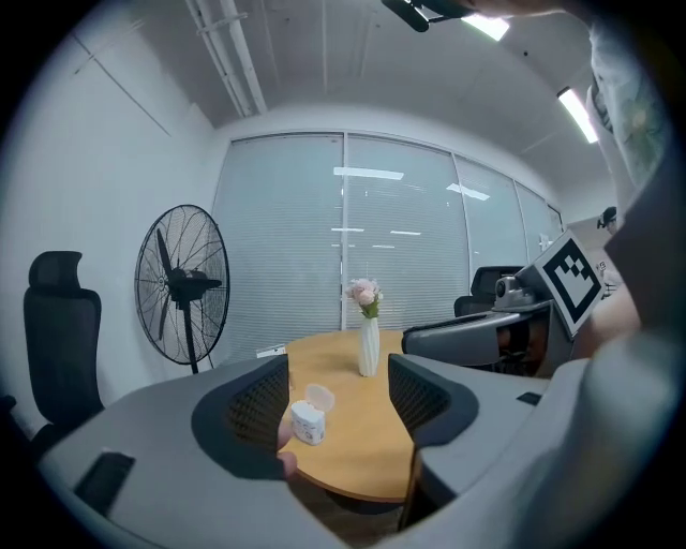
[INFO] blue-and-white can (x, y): no blue-and-white can in this image
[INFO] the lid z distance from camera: 28.2 cm
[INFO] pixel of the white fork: white fork not found
